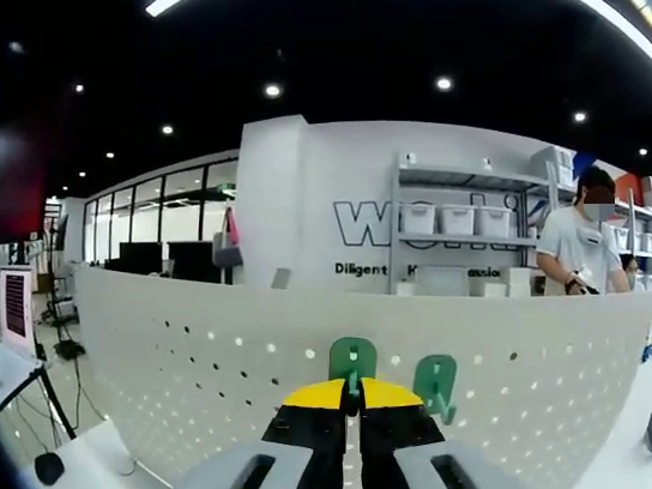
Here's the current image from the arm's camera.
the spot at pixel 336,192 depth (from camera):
261 cm
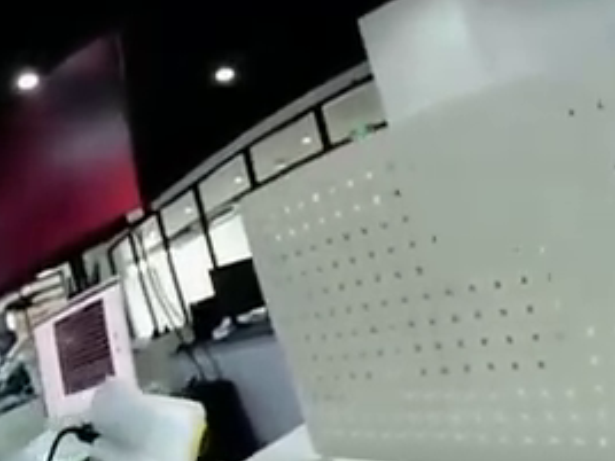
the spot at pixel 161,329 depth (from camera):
600 cm
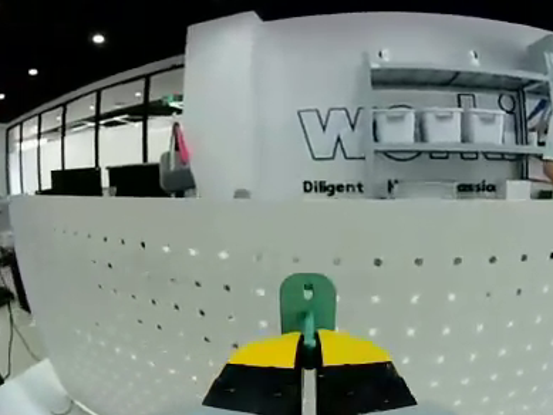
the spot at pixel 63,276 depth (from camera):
29 cm
